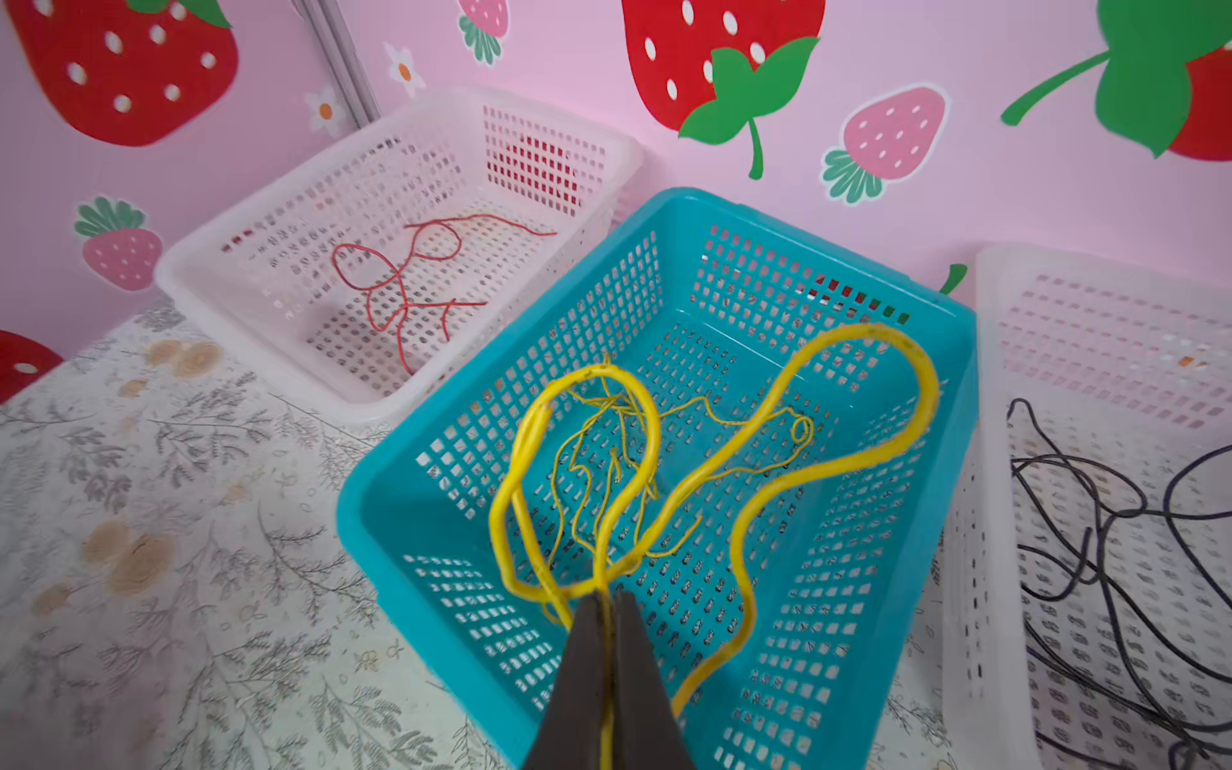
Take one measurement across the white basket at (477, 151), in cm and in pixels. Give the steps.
True span: about 35.3 cm
Opposite edges: (250, 365), (547, 106)
Apparent span = sqrt((547 - 250)^2 + (365 - 106)^2) = 394 px
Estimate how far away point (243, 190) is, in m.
0.543
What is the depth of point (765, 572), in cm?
30.1
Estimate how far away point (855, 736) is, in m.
0.172
